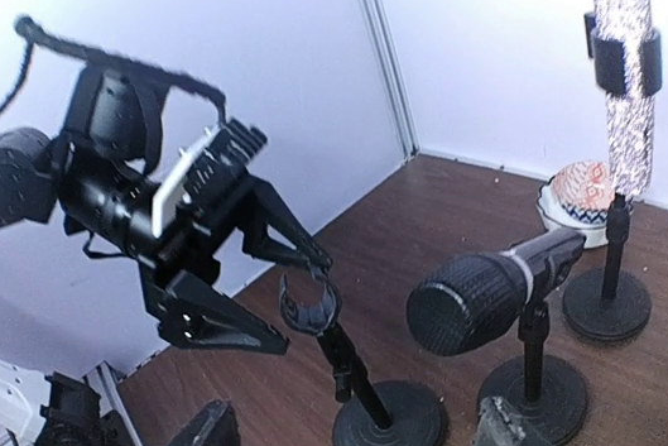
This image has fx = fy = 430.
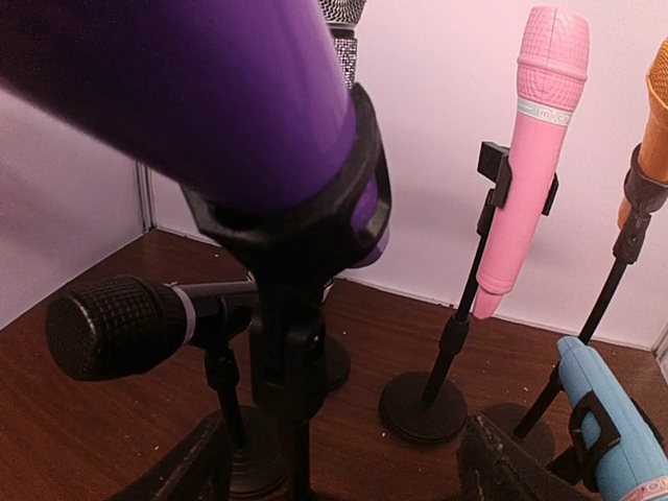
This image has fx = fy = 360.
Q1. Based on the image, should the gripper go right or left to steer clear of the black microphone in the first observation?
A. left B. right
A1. A.

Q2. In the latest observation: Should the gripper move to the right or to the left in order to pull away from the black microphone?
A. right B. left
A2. A.

